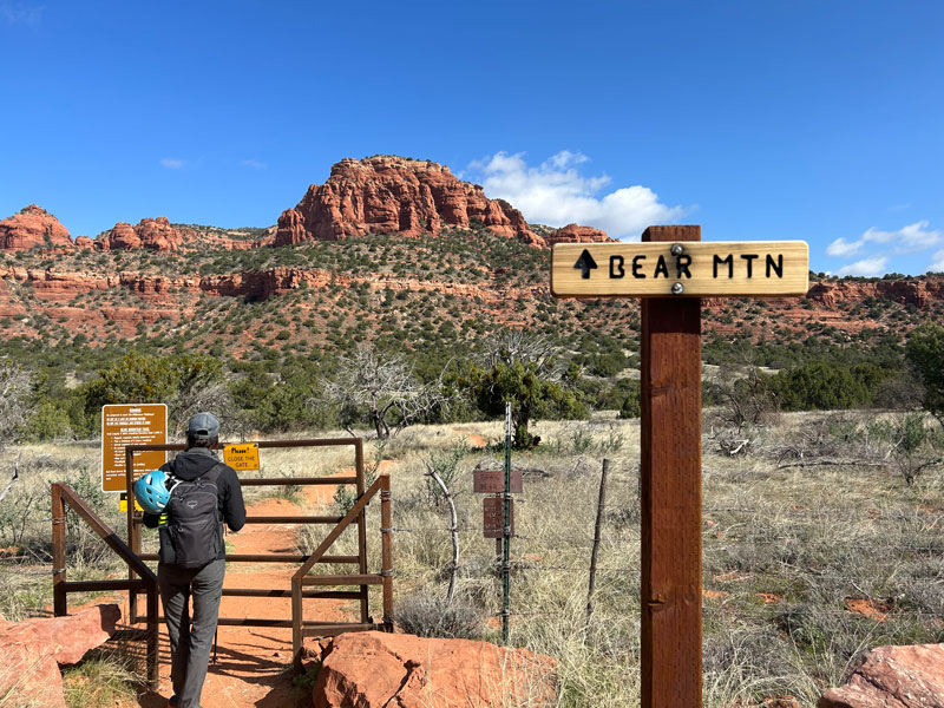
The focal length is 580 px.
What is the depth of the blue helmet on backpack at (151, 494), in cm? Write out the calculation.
Edge pixels: (154, 470), (154, 514)
True size ~ 26.8 cm
Size in the image = 514 - 470 = 44 px
Depth = focal length * true size / size in the image = 580 * 26.8 / 44 = 353.3 cm
